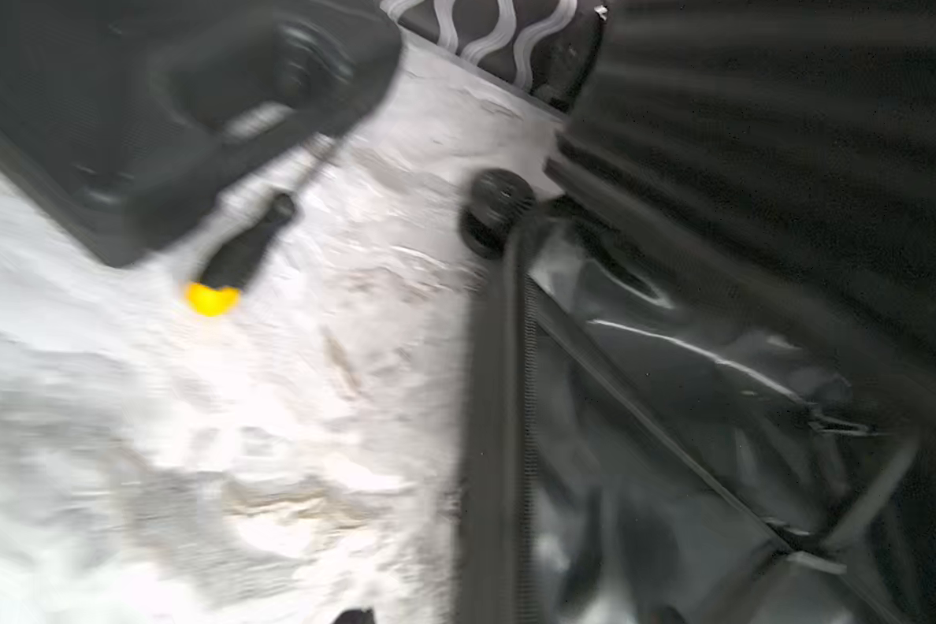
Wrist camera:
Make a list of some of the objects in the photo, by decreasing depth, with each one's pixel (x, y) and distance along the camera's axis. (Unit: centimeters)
1. small black round object: [496, 198]; 39.3 cm
2. black yellow screwdriver: [221, 283]; 28.5 cm

